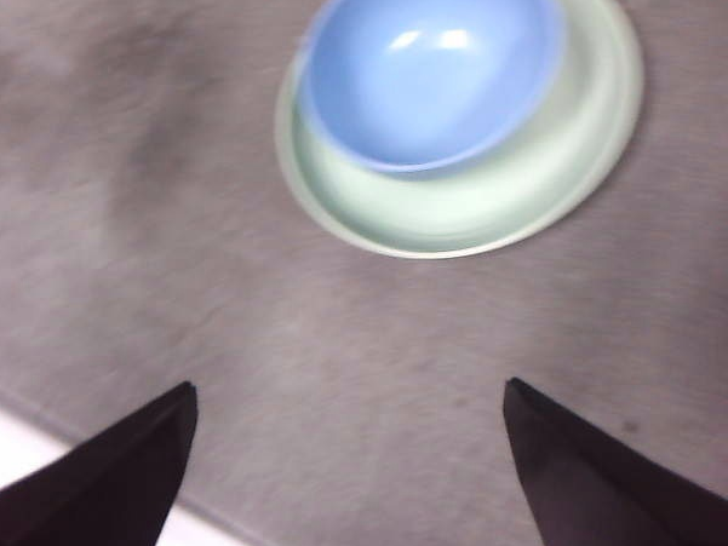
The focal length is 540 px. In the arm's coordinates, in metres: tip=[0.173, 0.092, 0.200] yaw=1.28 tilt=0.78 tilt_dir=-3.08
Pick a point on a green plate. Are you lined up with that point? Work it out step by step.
Green plate: pixel (514, 193)
Going straight down, the gripper lands at: (460, 439)
Offset right in the picture: about 0.039 m
Offset up in the picture: about 0.134 m
Picture right, in the arm's axes = (cos(yaw), sin(yaw)) = (cos(1.28), sin(1.28)) = (0.287, 0.958)
Picture up, in the arm's axes = (-sin(yaw), cos(yaw)) = (-0.958, 0.287)
Move = offset right * picture right + offset up * picture up = 0.039 * (0.287, 0.958) + 0.134 * (-0.958, 0.287) = (-0.117, 0.076) m
New position = tip + move = (0.173, 0.092) + (-0.117, 0.076) = (0.056, 0.168) m
Length of the move = sqrt((-0.117)^2 + 0.076^2) = 0.140 m
Lined up (within 0.02 m)? 0.140 >= 0.02, so no
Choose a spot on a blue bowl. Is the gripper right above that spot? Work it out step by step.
Blue bowl: pixel (425, 69)
Going straight down, the gripper lands at: (460, 439)
Offset right in the picture: about -0.008 m
Offset up in the picture: about 0.227 m
Picture right, in the arm's axes = (cos(yaw), sin(yaw)) = (cos(1.28), sin(1.28)) = (0.287, 0.958)
Picture up, in the arm's axes = (-sin(yaw), cos(yaw)) = (-0.958, 0.287)
Move = offset right * picture right + offset up * picture up = -0.008 * (0.287, 0.958) + 0.227 * (-0.958, 0.287) = (-0.220, 0.057) m
New position = tip + move = (0.173, 0.092) + (-0.220, 0.057) = (-0.047, 0.149) m
Length of the move = sqrt((-0.220)^2 + 0.057^2) = 0.227 m
Lined up (within 0.02 m)? 0.227 >= 0.02, so no
